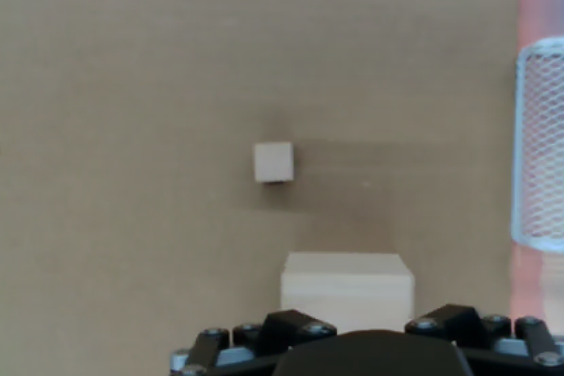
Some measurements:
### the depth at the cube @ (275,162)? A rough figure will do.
0.32 m

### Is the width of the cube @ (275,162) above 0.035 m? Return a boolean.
false

